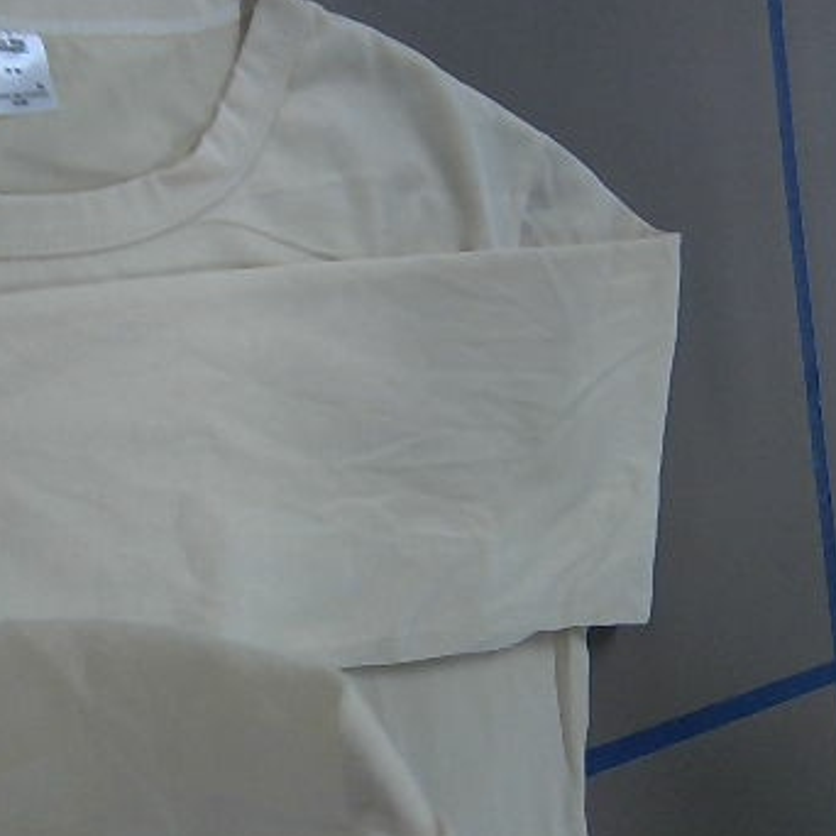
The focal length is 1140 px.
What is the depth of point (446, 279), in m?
0.402
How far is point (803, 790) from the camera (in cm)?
49.9
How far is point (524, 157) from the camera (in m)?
0.429
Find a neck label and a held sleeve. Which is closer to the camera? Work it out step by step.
Neck label: pixel (13, 69), depth ≈ 32.3 cm
Held sleeve: pixel (72, 798), depth ≈ 22.9 cm
Compare the depths: 22.9 < 32.3
Closer: held sleeve
